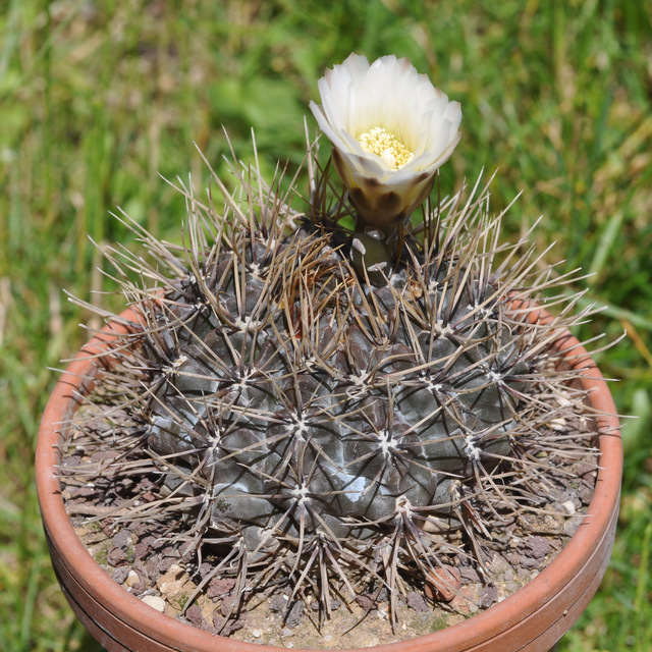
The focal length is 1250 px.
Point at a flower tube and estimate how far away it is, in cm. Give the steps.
Location: (385, 136)
Edge pixels: (373, 62), (399, 223)
Apparent span = √((399 − 373)² + (223 − 62)²) = 163 px
Physical span ≈ 4.3 cm
Distance = focal length × physical span ÷ apparent span = 1250 × 4.3 ÷ 163 = 33.0 cm
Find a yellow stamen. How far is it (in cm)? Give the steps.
Location: (385, 147)
Edge pixels: (361, 133), (409, 162)
Apparent span = √((409 − 361)² + (162 − 133)²) = 56 px
Physical span ≈ 1.5 cm
Distance = focal length × physical span ÷ apparent span = 1250 × 1.5 ÷ 56 = 33.5 cm
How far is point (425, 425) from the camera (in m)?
0.33
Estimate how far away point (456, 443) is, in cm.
33.5
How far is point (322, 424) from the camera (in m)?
0.33
